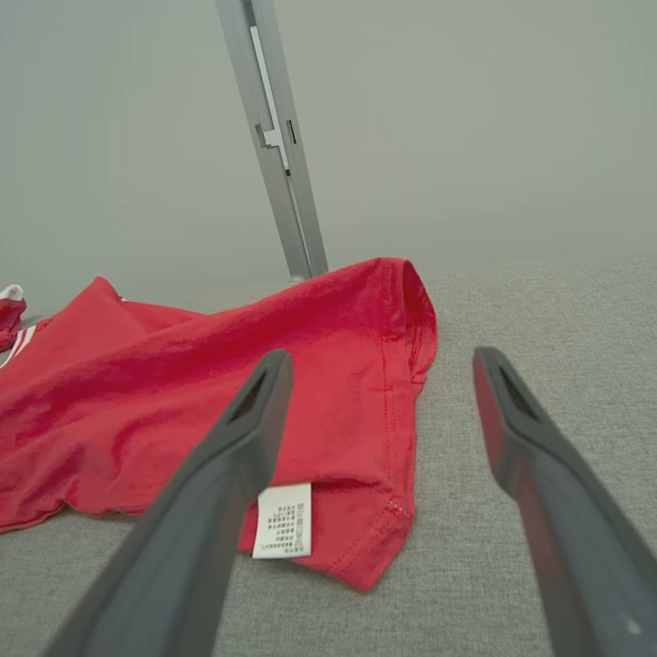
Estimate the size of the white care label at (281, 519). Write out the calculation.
Actual span ~ 3.1 cm
Opposite edges: (281, 486), (281, 557)
Apparent span = 557 - 486 = 71 px
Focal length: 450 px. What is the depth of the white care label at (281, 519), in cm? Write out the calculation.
Distance from the camera = focal length * actual span / apparent span = 450 * 3.1 / 71 = 19.6 cm
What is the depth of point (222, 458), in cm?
7.6
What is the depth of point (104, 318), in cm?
36.4
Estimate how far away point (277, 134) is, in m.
0.721
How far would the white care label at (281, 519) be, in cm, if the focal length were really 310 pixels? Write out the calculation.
Distance from the camera = focal length * actual span / apparent span = 310 * 3.1 / 71 = 13.5 cm
